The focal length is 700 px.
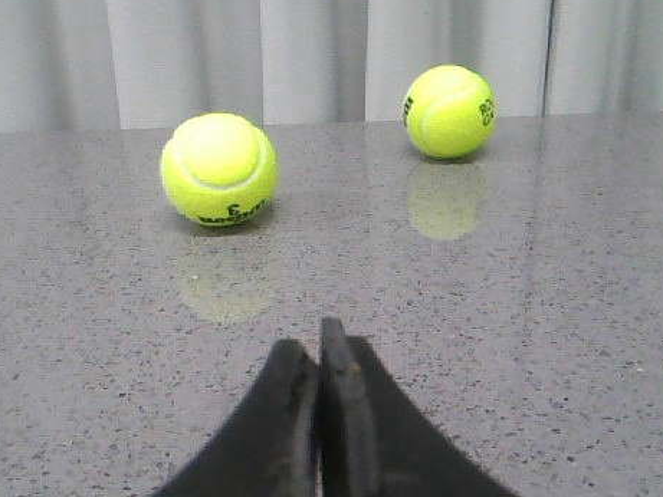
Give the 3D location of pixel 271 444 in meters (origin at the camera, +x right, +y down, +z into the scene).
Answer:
(-0.007, 0.023, 0.084)

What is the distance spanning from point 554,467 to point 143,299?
0.207 metres

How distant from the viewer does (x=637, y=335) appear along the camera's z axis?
0.976 ft

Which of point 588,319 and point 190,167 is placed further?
point 190,167

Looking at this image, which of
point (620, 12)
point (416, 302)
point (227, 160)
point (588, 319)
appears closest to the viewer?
point (588, 319)

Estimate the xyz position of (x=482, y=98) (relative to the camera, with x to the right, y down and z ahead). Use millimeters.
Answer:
(109, -109, 509)

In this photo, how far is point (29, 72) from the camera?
2.161 ft

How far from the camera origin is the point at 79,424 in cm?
25.8

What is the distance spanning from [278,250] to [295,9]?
0.313 m

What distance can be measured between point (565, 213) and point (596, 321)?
132 mm

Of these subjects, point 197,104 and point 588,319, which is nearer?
point 588,319

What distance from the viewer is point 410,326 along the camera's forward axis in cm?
31.2

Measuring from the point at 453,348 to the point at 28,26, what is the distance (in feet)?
1.773

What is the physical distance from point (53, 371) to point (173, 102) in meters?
0.423

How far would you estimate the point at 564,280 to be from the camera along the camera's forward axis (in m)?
0.347

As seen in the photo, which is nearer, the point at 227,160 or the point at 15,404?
the point at 15,404

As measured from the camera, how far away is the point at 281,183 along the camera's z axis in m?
0.505

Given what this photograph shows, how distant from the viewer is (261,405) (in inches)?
3.82

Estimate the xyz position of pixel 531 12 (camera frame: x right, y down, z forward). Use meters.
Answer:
(0.177, -0.210, 0.625)

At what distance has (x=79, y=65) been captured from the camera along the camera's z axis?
0.666m

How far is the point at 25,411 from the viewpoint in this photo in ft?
0.876

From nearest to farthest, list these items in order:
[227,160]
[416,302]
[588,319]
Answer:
[588,319] < [416,302] < [227,160]

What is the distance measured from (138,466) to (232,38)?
49.4 centimetres
